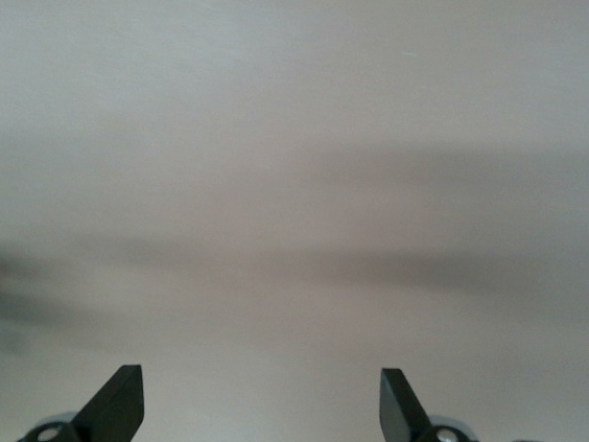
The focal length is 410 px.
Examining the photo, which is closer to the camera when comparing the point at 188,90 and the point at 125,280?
the point at 188,90

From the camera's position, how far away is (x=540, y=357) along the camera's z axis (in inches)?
15.17

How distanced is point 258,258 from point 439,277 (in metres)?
0.169

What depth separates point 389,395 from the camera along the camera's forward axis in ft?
0.431

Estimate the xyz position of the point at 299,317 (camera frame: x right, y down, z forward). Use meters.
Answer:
(0.005, 0.095, 0.400)

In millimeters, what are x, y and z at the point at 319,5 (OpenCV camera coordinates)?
(19, -168, 318)

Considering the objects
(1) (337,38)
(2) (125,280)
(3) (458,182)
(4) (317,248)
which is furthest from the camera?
(2) (125,280)

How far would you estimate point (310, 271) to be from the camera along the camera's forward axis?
0.384 m

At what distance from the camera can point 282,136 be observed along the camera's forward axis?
0.349 m

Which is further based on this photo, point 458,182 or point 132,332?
point 132,332

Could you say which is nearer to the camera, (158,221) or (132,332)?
(158,221)

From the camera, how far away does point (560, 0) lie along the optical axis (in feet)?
0.985

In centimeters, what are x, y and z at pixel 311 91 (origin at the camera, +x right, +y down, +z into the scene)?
(1.4, -10.7, 33.6)

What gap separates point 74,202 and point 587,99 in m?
0.455

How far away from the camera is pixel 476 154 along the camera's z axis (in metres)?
0.337

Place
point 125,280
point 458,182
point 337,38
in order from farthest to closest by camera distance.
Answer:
point 125,280
point 458,182
point 337,38

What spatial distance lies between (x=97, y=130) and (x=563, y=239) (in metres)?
0.425

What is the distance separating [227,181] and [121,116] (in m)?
0.110

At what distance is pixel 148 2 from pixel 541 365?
1.585 feet

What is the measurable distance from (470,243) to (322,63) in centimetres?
20.3

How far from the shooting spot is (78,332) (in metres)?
0.433

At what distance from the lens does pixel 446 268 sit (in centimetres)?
36.9

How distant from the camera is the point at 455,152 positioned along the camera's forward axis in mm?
338
